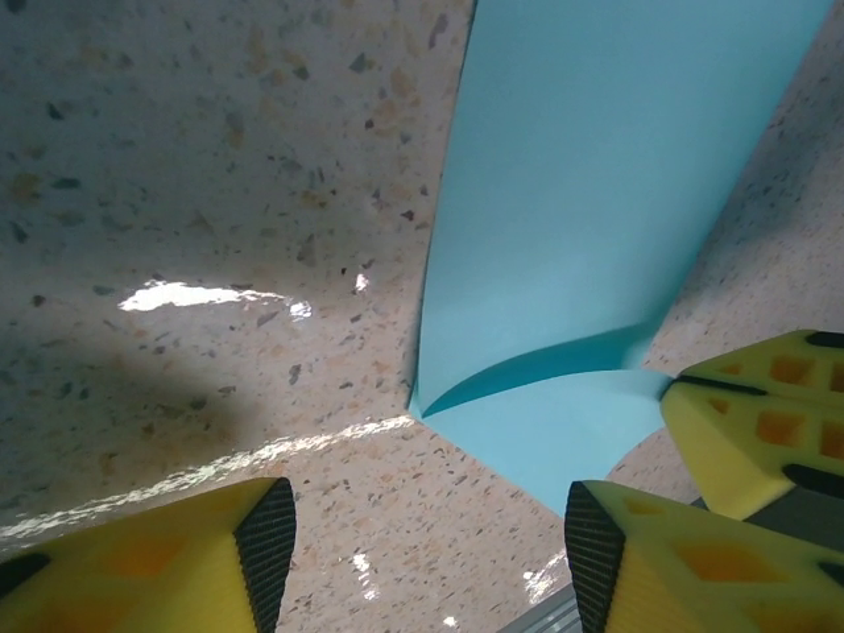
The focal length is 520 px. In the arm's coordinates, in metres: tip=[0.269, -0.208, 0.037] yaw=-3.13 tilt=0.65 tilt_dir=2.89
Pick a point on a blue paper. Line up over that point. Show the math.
Blue paper: pixel (611, 119)
Going straight down, the gripper lands at: (356, 415)
Offset right in the picture: about 0.066 m
Offset up in the picture: about 0.052 m
Picture right, in the arm's axes = (cos(yaw), sin(yaw)) = (cos(-3.13), sin(-3.13)) = (-1.000, -0.012)
Picture up, in the arm's axes = (-sin(yaw), cos(yaw)) = (0.012, -1.000)
Move = offset right * picture right + offset up * picture up = 0.066 * (-1.000, -0.012) + 0.052 * (0.012, -1.000) = (-0.065, -0.053) m
New position = tip + move = (0.269, -0.208) + (-0.065, -0.053) = (0.204, -0.261) m
Length of the move = sqrt((-0.065)^2 + (-0.053)^2) = 0.084 m
Already lined up (within 0.02 m)? 0.084 >= 0.02, so no
